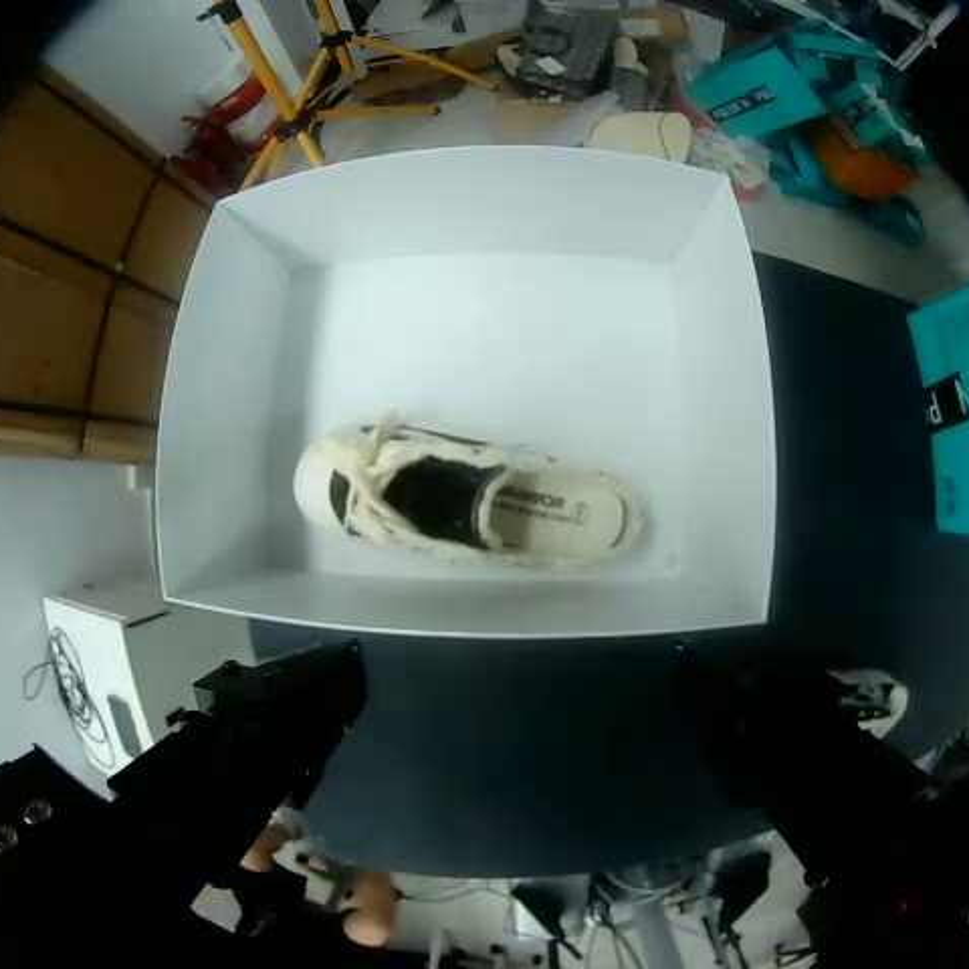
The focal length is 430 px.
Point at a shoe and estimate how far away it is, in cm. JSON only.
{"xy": [447, 495], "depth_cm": 26.9}
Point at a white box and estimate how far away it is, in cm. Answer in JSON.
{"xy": [554, 301], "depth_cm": 34.4}
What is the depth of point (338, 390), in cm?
34.4
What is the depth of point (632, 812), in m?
0.345
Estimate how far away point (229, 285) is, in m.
0.250
